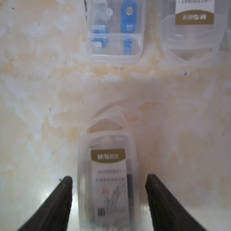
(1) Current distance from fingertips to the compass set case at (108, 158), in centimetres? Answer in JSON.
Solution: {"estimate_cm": 2.2}
